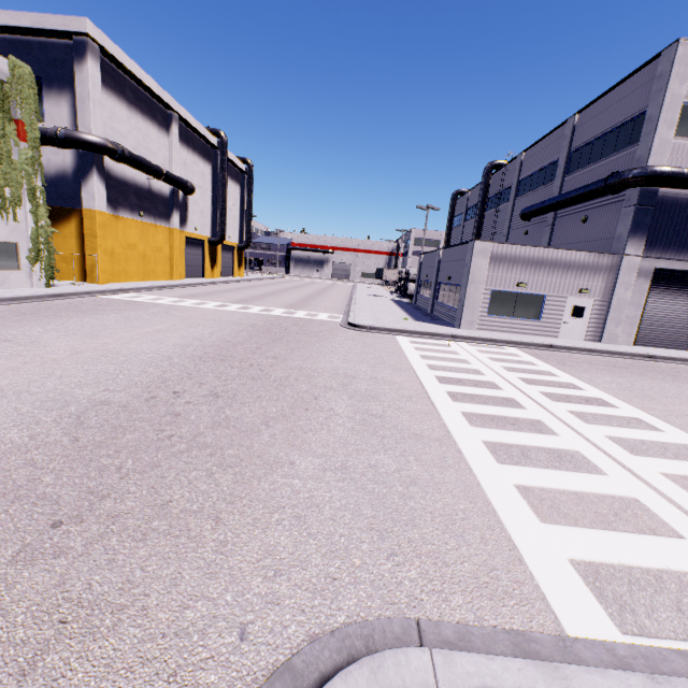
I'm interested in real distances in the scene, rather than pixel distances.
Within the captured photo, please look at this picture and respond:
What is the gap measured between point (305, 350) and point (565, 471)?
8.43m

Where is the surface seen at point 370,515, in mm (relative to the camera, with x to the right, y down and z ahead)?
(328, 2138, 4289)

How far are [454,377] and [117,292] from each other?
858 inches

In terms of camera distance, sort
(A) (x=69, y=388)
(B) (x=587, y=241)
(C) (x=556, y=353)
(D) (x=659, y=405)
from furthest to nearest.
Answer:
(B) (x=587, y=241) > (C) (x=556, y=353) > (D) (x=659, y=405) > (A) (x=69, y=388)

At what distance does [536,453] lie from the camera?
6.34 metres

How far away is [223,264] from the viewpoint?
47.8m

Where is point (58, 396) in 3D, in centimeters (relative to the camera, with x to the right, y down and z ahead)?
(-559, 102, 673)

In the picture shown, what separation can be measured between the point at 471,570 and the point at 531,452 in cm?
350

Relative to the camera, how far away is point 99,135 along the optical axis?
74.4ft

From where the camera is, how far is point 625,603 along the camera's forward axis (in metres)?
3.41

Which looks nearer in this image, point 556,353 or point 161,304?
point 556,353

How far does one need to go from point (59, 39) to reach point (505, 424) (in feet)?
108

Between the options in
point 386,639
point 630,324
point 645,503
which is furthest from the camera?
point 630,324

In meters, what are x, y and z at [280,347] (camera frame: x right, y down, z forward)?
(-2.29, 0.13, 12.33)

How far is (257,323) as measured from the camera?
16781 millimetres

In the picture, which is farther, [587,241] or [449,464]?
[587,241]

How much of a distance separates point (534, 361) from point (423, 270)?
20.9 meters

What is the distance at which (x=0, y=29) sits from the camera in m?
21.1

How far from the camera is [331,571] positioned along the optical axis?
3443 mm

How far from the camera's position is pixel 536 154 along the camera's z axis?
29.7 metres

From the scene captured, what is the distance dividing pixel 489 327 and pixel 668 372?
7.80m

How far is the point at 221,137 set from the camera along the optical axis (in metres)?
39.0

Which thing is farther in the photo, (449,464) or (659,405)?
(659,405)
